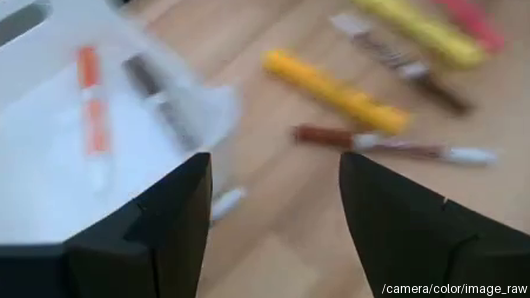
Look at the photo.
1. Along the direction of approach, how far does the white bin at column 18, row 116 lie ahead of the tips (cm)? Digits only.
18.7
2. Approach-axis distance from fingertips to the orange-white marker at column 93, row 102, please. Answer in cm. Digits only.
18.8
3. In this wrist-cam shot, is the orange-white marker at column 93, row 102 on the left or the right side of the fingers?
left
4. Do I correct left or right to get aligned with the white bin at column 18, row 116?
left
